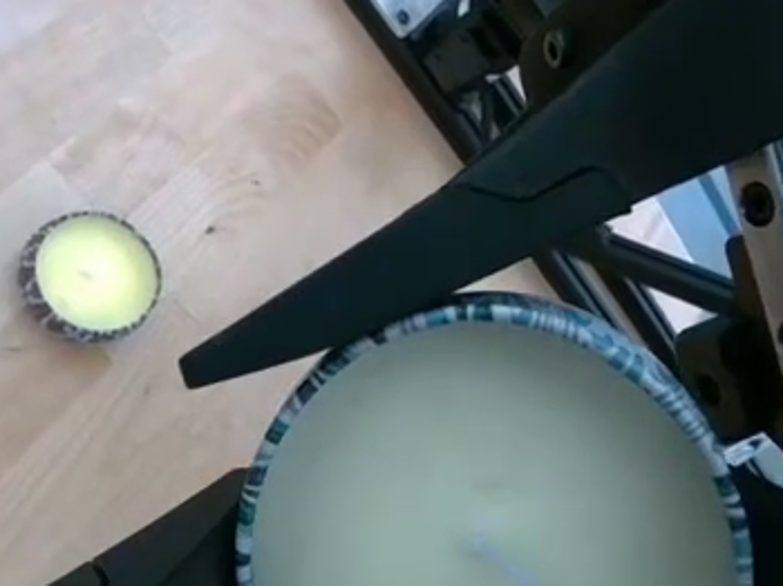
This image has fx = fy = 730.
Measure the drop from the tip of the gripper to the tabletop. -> About 30.5 cm.
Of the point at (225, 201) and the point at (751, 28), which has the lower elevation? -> The point at (225, 201).
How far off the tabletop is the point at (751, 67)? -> About 35.2 cm.
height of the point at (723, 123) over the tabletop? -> About 34.8 cm.
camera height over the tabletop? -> About 38.8 cm.
